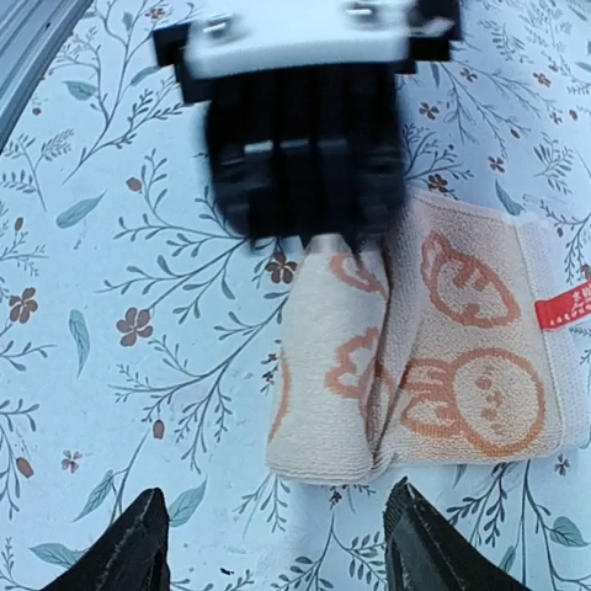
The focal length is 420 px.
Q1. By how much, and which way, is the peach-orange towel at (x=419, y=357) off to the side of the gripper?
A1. Maybe 6.2 cm right.

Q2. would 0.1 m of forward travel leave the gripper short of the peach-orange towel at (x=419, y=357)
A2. No

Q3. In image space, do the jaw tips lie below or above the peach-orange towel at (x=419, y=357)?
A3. The jaw tips appear below the peach-orange towel at (x=419, y=357) in the shot.

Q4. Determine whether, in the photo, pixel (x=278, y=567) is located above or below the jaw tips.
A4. In the photo, pixel (x=278, y=567) is below the jaw tips.

